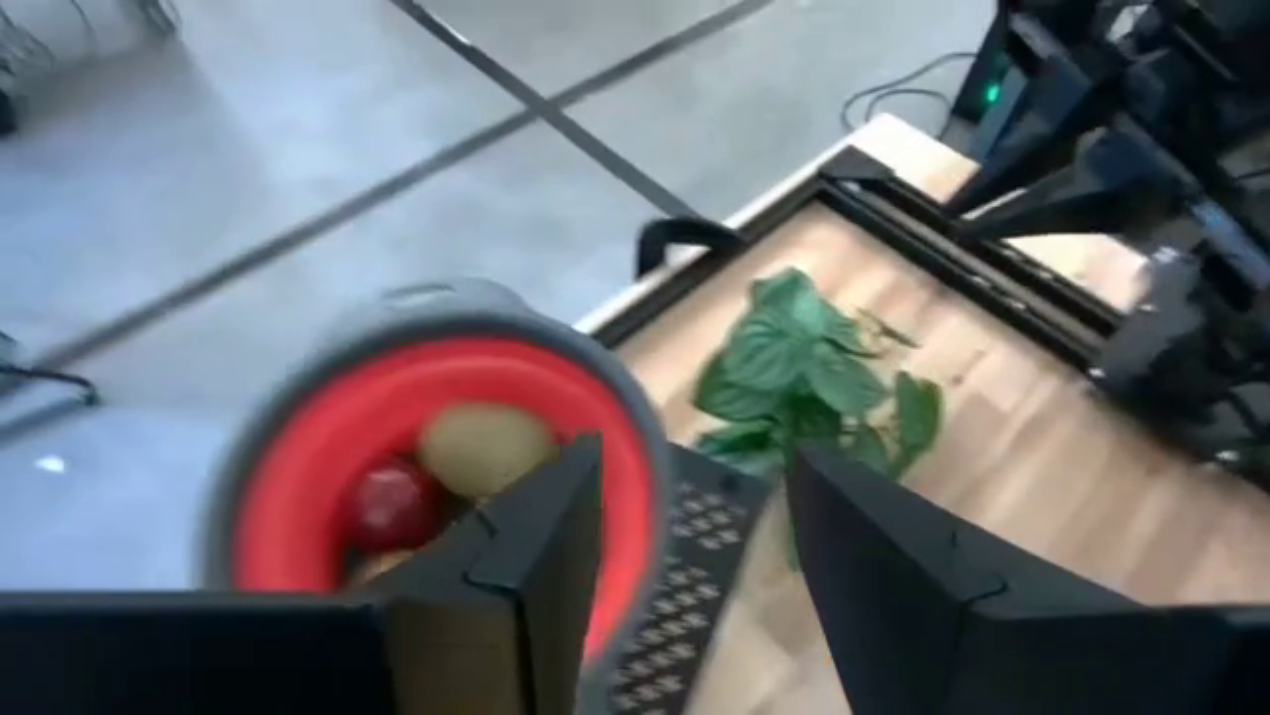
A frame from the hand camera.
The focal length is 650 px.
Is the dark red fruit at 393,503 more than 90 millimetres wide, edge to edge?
No
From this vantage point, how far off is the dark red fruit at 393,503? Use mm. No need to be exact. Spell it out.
Three hundred seven millimetres
